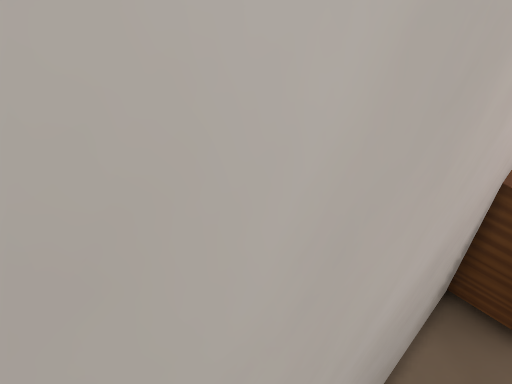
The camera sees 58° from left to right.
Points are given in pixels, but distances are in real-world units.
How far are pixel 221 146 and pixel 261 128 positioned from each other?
1.2 cm

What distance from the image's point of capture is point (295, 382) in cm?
25.7

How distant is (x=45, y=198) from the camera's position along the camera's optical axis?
61 mm

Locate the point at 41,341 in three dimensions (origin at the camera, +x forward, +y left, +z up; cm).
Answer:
(7.5, 3.5, -2.4)

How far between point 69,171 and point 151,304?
0.140ft

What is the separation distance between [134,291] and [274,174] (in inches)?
1.64

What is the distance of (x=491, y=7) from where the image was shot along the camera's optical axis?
0.594 feet

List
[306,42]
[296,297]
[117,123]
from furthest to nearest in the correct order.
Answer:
[296,297]
[306,42]
[117,123]

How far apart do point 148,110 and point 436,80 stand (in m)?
0.139

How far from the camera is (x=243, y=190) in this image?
0.101m

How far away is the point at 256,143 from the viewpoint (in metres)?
0.095

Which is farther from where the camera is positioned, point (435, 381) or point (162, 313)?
point (435, 381)

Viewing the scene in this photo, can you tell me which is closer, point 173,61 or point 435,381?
point 173,61

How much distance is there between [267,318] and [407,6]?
0.351 ft

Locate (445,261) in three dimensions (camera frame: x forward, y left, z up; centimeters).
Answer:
(67.8, -28.0, -10.3)

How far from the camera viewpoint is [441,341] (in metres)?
1.180

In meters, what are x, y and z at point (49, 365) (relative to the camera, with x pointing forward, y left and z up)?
(0.079, 0.036, -0.030)

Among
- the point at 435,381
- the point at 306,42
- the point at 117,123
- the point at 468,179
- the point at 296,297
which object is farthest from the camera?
the point at 435,381

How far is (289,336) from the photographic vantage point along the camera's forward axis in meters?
0.196

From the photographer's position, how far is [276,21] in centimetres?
8.0

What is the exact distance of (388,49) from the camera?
0.406ft

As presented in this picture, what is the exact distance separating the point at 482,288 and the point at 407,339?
27.1 centimetres

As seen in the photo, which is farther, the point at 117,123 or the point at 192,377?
the point at 192,377
